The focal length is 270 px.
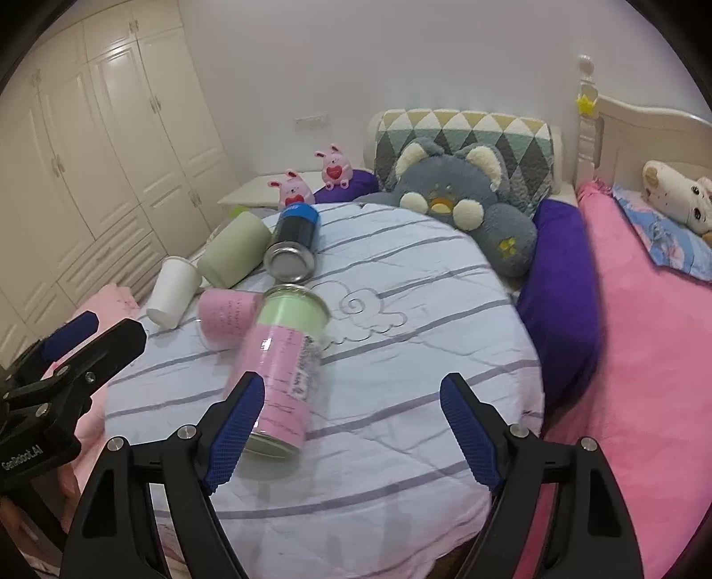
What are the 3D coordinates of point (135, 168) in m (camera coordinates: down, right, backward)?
(-0.897, -1.425, -1.215)

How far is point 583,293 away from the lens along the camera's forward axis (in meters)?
0.389

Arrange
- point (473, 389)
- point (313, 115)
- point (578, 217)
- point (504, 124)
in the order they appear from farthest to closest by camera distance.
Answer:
1. point (313, 115)
2. point (504, 124)
3. point (578, 217)
4. point (473, 389)

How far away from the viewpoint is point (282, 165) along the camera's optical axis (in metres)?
1.564

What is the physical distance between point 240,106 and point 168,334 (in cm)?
172.4

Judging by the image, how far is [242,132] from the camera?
1.499 meters

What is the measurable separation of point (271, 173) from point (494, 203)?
1.501m

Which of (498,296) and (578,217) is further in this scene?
(578,217)

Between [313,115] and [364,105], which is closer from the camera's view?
[364,105]

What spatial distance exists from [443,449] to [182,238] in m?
2.105

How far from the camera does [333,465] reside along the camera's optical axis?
17.6 centimetres

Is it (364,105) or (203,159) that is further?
(203,159)

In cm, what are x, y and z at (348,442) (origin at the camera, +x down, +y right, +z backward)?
(10.3, -0.2, -18.9)

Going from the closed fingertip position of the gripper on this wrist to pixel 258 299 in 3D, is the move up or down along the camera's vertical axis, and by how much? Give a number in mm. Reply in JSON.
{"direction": "up", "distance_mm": 41}

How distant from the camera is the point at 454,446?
169 mm

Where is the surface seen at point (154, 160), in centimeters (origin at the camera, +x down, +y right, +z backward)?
(-97.9, -133.8, -131.0)

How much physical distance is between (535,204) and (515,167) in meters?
0.133

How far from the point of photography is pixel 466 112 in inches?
29.91

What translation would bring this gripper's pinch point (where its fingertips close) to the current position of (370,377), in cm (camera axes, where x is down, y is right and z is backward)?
(2.5, 1.5, -9.7)

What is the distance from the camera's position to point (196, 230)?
1788 mm

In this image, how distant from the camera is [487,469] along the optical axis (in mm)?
65

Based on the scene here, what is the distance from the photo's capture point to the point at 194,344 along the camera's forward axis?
0.300 meters

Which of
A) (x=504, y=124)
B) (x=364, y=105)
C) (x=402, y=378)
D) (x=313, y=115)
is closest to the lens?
(x=402, y=378)

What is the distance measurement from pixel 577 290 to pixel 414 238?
0.362 m

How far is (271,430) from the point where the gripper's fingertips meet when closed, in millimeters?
68

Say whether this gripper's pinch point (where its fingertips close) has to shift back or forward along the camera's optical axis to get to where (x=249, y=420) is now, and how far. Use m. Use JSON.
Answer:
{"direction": "back", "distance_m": 0.035}

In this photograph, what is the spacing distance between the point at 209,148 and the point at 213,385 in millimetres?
2073
